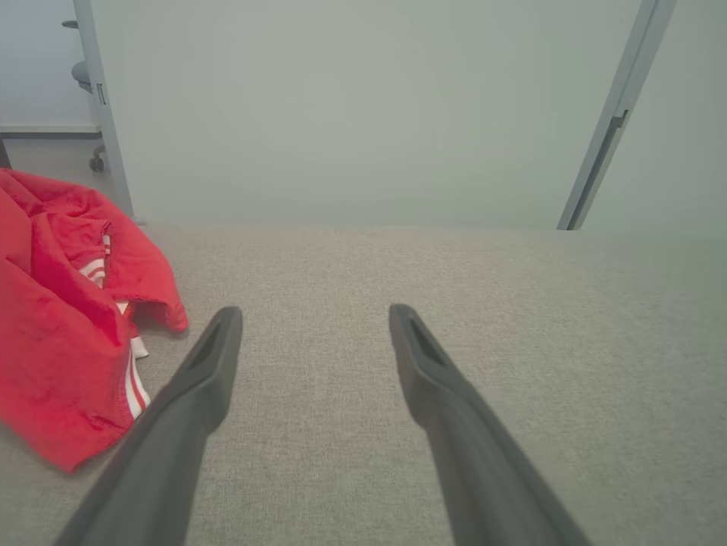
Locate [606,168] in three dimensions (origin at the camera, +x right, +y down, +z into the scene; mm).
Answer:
(531, -227, 870)

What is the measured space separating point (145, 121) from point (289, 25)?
327 mm

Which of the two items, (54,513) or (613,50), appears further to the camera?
(613,50)

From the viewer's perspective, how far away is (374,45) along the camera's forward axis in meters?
0.683

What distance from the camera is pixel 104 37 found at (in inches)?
23.90

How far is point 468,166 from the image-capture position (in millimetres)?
824

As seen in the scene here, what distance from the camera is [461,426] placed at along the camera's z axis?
6.8cm

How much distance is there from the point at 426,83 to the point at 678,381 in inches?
24.72

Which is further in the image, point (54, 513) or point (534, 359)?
point (534, 359)

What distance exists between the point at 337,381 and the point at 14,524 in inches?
7.73

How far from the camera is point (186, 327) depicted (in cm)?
27.9

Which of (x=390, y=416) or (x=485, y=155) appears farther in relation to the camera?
(x=485, y=155)

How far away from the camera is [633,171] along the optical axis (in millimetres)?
880

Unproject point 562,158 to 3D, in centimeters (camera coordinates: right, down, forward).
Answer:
(42.1, -24.2, 84.3)

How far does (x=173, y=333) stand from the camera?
28.0cm

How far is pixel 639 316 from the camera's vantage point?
1.200 feet

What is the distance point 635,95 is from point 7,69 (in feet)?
10.685

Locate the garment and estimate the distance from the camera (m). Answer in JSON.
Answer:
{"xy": [20, 303], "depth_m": 0.194}
